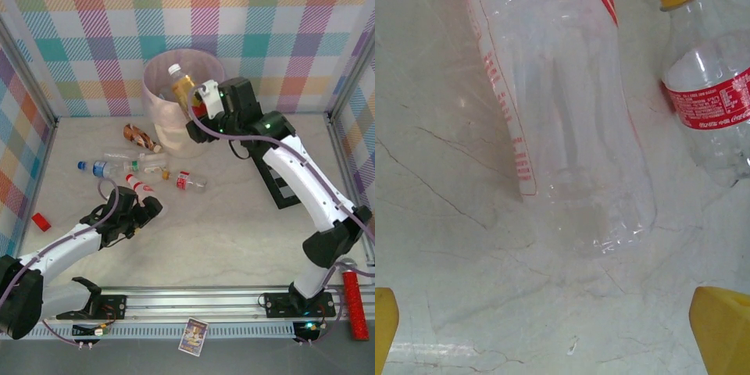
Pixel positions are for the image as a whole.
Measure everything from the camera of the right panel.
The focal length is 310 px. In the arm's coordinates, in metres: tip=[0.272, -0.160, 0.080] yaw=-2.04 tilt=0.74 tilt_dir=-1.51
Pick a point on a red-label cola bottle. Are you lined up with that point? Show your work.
Red-label cola bottle: at (733, 93)
Where the gripper would land if lowered vertically: (459, 253)
Gap right in the picture ≈ 0.144 m
Gap up in the picture ≈ 0.080 m
Picture right, in the arm's axes = (cos(yaw), sin(yaw)) = (cos(-2.04), sin(-2.04)) = (-0.452, -0.892)
Picture up, in the arm's axes = (-sin(yaw), cos(yaw)) = (0.892, -0.452)
Move = gap right × picture right + gap up × picture up = 0.144 × (-0.452, -0.892) + 0.080 × (0.892, -0.452) = (0.006, -0.165) m
Goal = tip + move = (0.272, -0.160) + (0.006, -0.165) = (0.278, -0.325) m
Distance to move = √(0.006² + (-0.165)²) = 0.165 m
Lined up (within 0.02 m)? 0.165 ≥ 0.02, so no
